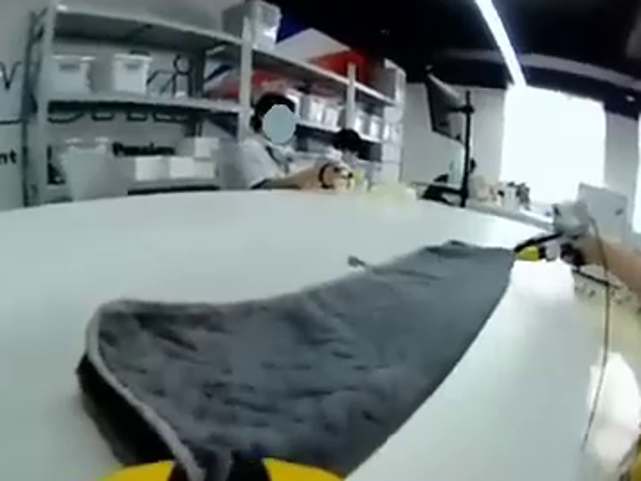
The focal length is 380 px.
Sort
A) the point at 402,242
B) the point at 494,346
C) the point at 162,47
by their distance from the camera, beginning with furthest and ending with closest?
the point at 162,47
the point at 402,242
the point at 494,346

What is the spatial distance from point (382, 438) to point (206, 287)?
264mm

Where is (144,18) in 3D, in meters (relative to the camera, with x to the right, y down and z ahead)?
(-1.022, -1.493, 1.970)

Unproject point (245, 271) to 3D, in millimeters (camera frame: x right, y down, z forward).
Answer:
(-93, 38, 463)

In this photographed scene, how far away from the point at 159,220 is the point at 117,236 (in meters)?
0.157

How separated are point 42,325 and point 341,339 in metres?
0.251

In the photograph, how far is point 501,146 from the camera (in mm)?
5539

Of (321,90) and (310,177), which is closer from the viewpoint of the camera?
(310,177)

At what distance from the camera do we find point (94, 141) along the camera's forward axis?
202.1 centimetres

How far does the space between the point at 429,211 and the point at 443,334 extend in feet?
3.938

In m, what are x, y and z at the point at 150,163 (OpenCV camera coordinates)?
(-1.084, -0.534, 2.269)

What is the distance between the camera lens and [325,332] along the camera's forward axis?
0.926ft

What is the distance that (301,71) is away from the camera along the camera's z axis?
3.482 meters

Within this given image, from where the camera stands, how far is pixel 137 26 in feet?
6.657

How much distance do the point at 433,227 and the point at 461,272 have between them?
0.554 m

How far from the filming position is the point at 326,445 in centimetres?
16.5

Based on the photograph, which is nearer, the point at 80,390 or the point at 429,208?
the point at 80,390

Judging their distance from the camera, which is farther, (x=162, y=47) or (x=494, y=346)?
(x=162, y=47)

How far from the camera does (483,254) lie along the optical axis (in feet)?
2.131

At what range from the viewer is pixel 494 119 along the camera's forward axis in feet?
18.241

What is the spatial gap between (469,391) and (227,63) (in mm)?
3492

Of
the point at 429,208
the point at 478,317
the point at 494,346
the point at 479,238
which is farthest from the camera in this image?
the point at 429,208

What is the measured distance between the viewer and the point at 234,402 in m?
0.184
